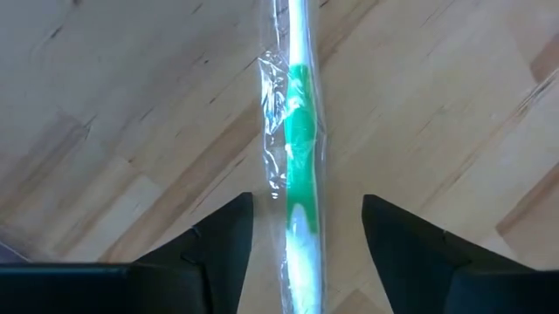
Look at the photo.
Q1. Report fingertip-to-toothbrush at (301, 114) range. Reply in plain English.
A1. The toothbrush at (301, 114) is 3.6 cm away.

